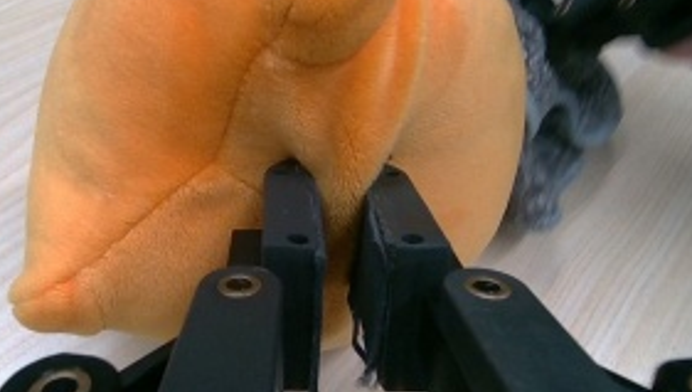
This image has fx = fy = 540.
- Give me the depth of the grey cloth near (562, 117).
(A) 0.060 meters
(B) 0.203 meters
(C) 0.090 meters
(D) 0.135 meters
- (B) 0.203 meters
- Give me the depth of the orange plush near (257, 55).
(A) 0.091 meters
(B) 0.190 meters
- (A) 0.091 meters
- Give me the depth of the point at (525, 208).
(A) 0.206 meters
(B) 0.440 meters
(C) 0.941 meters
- (A) 0.206 meters
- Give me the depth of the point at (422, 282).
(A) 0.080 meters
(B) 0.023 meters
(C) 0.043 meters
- (A) 0.080 meters
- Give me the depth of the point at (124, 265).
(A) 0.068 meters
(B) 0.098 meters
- (B) 0.098 meters
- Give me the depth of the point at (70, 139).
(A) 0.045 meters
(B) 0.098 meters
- (B) 0.098 meters
